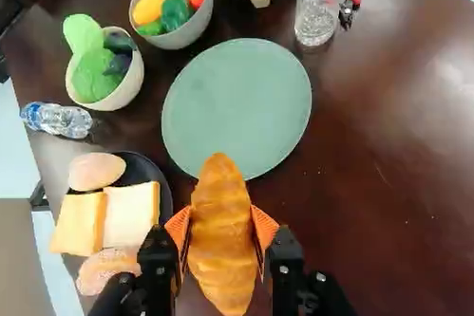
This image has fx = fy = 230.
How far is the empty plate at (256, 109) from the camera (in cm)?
39.9
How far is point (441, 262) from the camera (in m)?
0.260
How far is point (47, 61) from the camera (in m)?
0.603
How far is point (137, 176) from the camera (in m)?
0.420
